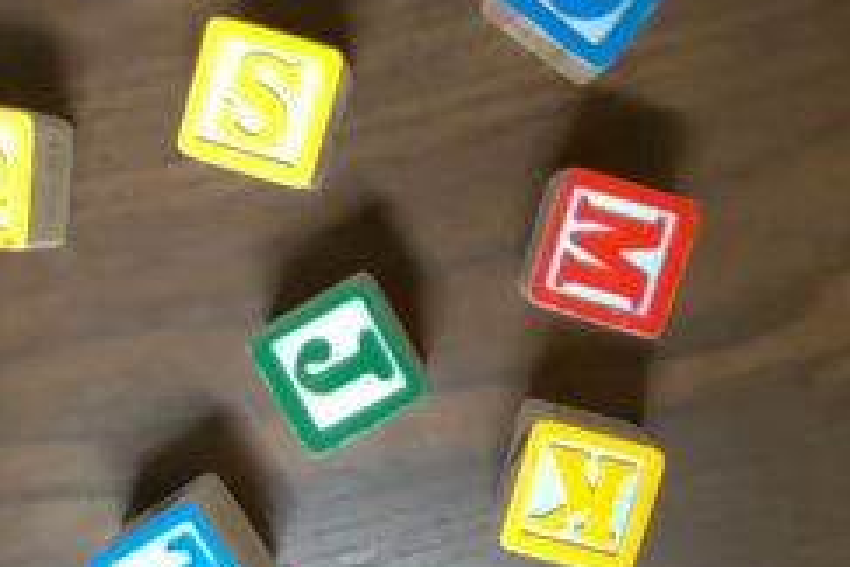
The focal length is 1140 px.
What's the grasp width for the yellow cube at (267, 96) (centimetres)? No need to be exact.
3 cm.
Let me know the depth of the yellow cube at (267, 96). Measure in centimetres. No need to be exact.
24 cm.
